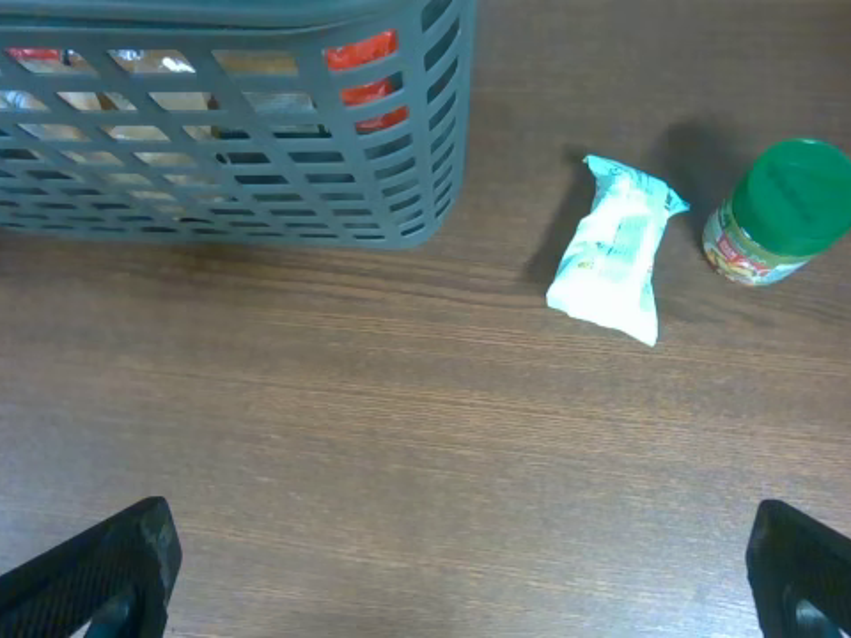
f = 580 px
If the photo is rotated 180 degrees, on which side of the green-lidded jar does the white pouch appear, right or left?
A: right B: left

A: right

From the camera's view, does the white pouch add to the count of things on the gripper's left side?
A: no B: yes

A: no

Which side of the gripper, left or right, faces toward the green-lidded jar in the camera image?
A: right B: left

A: right

